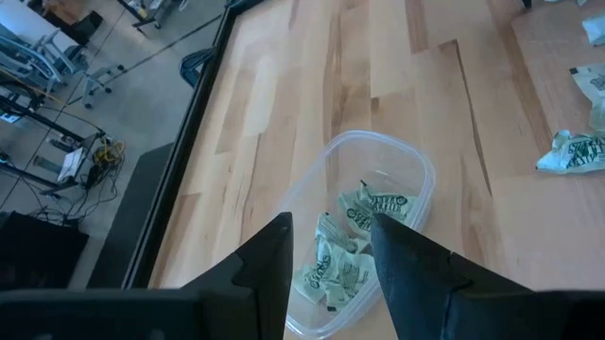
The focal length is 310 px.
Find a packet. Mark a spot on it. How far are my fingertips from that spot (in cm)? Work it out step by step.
Where the fingertips would meet: at (333, 226), depth ≈ 11.0 cm
Packet: at (577, 155), depth ≈ 19.0 cm
Ahead = object depth - fingertip depth = 19.0 - 11.0 = 8.0 cm
Right of the fingertips ≈ 16.1 cm
Down from the fingertips ≈ -3.0 cm
Straight-line distance = sqrt(ahead^2 + right^2 + down^2) = sqrt(8.0^2 + 16.1^2 + (-3.0)^2) = 18.2 cm
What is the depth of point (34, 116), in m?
2.879
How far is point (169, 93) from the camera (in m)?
2.689
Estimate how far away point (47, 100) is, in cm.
332.3
